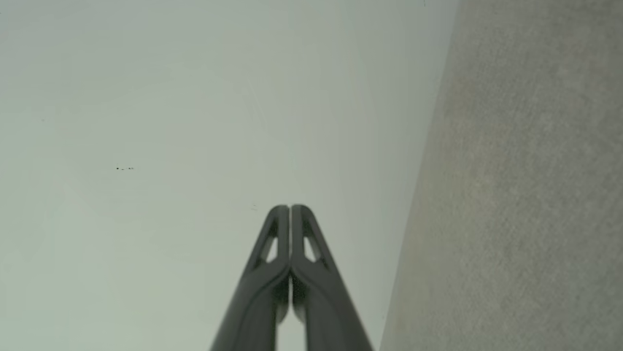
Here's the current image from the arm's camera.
Q1. Does the gap between the lens and the spot at pixel <616, 287> exceed 9 cm? (yes/no)
A1. yes

Q2. Say the depth of the spot at pixel <600, 252>.
A2. around 15.7 cm

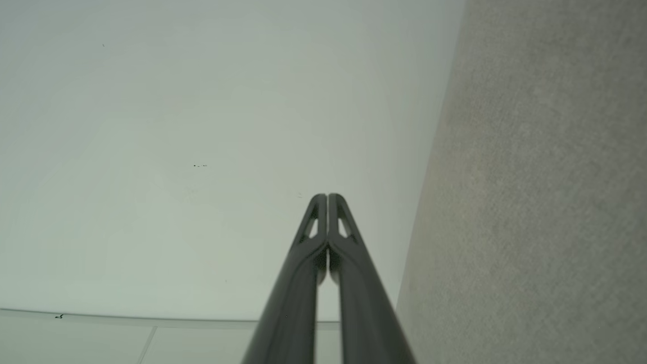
Q3. Does the gap between the lens and the spot at pixel <619, 212> exceed 20 cm? (yes/no)
A3. no

Q4. Say the depth of the spot at pixel <378, 124>.
A4. around 60.2 cm

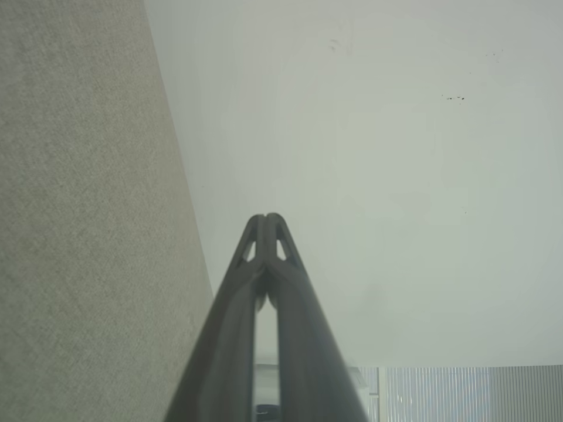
Q5. Does the gap between the lens and the spot at pixel <448, 45> exceed 100 cm? (yes/no)
A5. no

Q6. Say the depth of the spot at pixel <101, 387>.
A6. around 20.2 cm

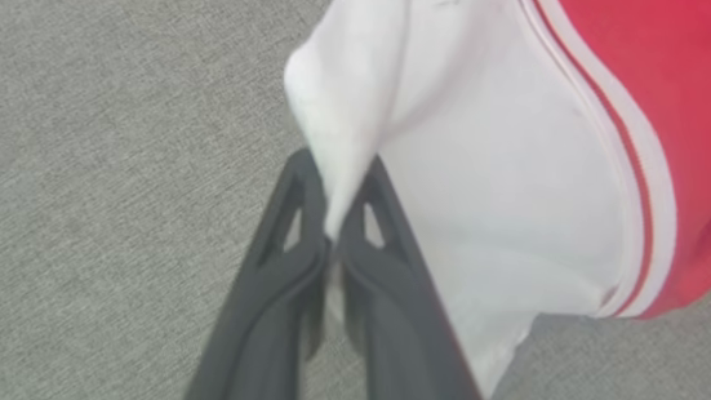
Q7. Does the gap between the lens and the spot at pixel <601, 361> exceed 29 cm? (yes/no)
A7. no

Q8. Say the depth of the spot at pixel <124, 189>.
A8. around 23.9 cm

